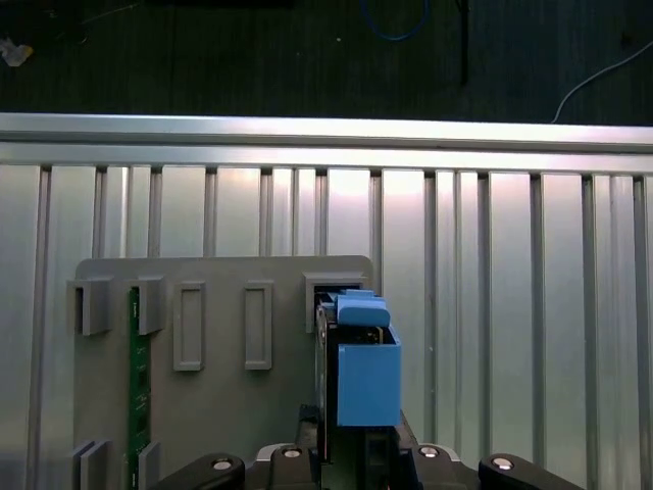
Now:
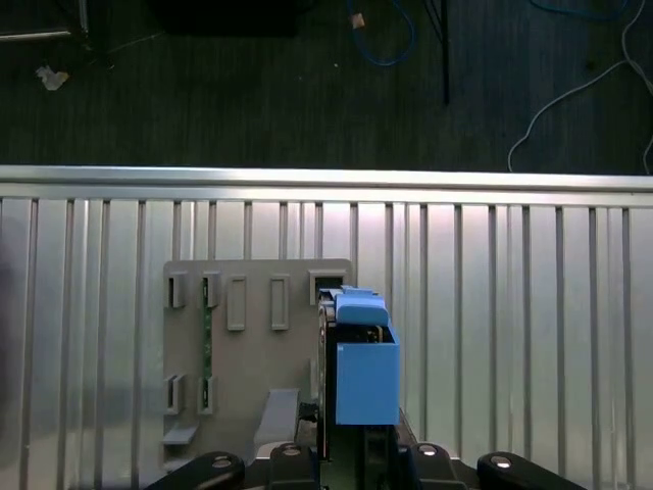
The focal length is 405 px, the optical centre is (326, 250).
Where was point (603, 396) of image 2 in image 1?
out of view
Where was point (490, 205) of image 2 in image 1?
[581, 176]
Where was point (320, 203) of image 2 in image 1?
[324, 170]
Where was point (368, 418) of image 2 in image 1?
moved
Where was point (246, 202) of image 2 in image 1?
[208, 169]
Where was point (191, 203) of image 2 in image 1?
[122, 170]
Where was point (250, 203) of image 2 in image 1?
[214, 170]
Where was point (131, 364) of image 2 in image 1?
[24, 423]
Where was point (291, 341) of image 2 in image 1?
[276, 387]
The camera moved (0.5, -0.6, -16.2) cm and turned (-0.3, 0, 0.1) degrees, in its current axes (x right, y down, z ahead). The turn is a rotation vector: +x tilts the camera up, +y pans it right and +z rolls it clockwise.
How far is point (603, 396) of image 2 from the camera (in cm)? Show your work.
Match in image 1: out of view, so can't triangulate
Depth by eye ≈ 45.8 cm
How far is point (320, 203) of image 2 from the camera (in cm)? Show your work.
Match in image 1: (324, 170)
Lens distortion: small
With the camera's turn undone = (324, 170) rotated by (0.3, 0, -0.1) degrees = (324, 168)
Disparity in y = 168 − 203 = -35 px
Pixels from centre = 168 − 250 = -82 px
Depth = (focal length × move down − pixels from centre × move ahead) / disparity = (405 × (-0.6) − (-82) × (-16.2)) / (-35) = (-243 − 1328.4) / (-35) = -1571.4 / (-35) = 44.9 cm
